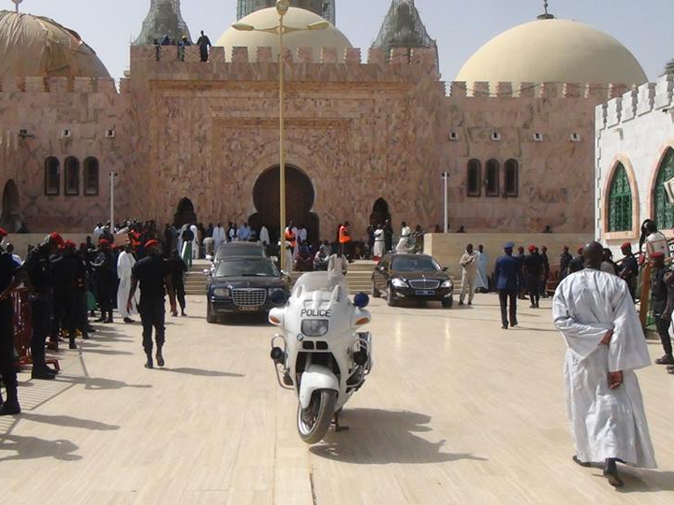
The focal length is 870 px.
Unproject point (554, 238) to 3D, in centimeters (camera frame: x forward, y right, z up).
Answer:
(2934, 726, 48)

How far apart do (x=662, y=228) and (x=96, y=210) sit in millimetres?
20596

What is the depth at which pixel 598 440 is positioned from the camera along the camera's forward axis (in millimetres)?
5994

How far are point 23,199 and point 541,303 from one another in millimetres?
19625

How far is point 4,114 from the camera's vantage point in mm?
32172

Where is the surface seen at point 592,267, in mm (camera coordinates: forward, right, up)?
(6414, 1857, -113)

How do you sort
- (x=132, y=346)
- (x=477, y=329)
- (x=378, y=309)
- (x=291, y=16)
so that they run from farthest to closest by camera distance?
1. (x=291, y=16)
2. (x=378, y=309)
3. (x=477, y=329)
4. (x=132, y=346)

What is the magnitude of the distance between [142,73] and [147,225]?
22.9 ft

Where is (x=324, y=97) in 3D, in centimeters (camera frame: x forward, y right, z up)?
(3306, -48, 587)

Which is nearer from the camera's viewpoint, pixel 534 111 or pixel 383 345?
pixel 383 345

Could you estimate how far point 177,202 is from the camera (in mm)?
32429

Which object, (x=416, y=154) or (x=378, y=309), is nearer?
(x=378, y=309)

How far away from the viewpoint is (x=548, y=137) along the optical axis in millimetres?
34106

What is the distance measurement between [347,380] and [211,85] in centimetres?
2685

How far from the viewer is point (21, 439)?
7255mm

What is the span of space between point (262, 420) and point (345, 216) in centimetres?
2527

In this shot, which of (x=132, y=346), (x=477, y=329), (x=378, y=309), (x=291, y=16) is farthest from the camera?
(x=291, y=16)

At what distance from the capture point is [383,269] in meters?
23.1

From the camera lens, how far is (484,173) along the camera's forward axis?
33968mm

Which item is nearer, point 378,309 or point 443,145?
point 378,309

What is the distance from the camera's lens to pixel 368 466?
254 inches

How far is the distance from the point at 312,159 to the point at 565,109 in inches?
397

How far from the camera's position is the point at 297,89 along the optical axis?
32.9m
